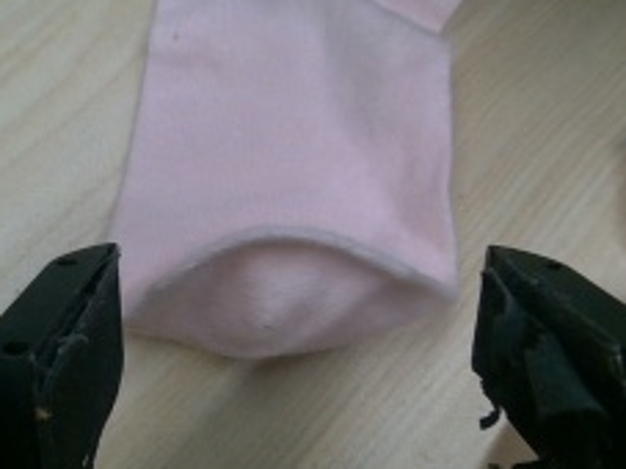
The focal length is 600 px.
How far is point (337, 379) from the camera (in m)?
0.139
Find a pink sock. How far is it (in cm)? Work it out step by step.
Pixel: (282, 227)
Edge pixels: (140, 122), (448, 149)
Size in pixels = √((448 − 140)² + (149 − 122)²) = 309 px
Real size ≈ 8.1 cm
Depth = focal length × real size / size in pixels = 600 × 8.1 / 309 = 15.7 cm
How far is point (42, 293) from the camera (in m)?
0.082
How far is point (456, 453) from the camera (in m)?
0.137
